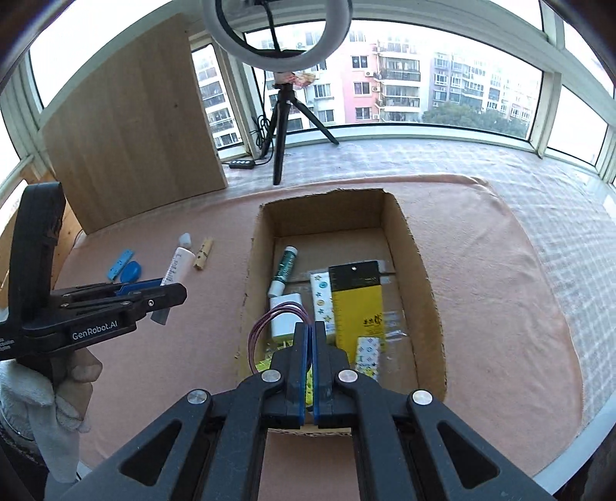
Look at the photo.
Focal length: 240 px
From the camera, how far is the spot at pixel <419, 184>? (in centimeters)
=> about 35.2 cm
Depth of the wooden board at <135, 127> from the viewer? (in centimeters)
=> about 31.0 cm
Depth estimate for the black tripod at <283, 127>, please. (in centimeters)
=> about 35.3 cm
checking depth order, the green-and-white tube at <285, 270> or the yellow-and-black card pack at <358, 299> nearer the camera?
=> the yellow-and-black card pack
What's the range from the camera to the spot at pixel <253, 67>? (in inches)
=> about 12.8 in
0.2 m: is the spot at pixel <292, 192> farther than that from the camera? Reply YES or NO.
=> YES
